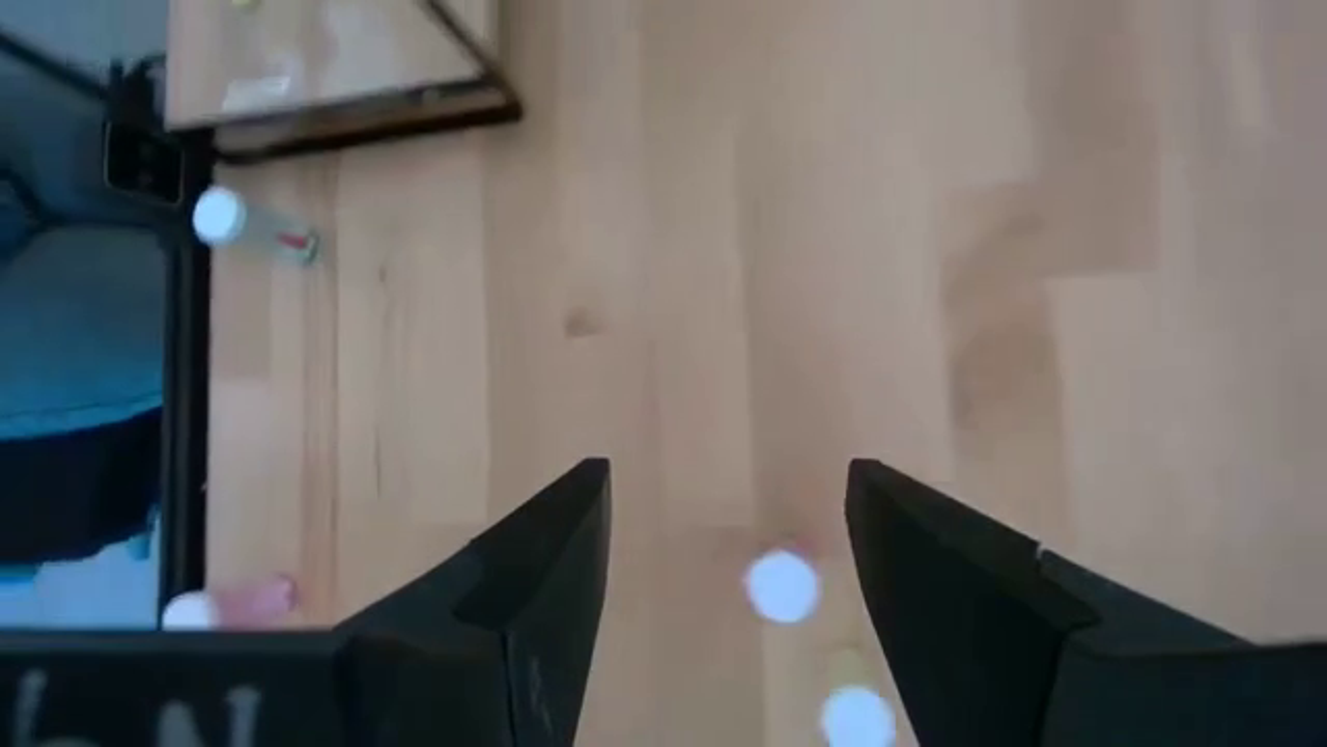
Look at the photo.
| grip width for the white cap at column 218, row 210 (cm) | 2.7 |
| estimated depth of the white cap at column 218, row 210 (cm) | 34.0 |
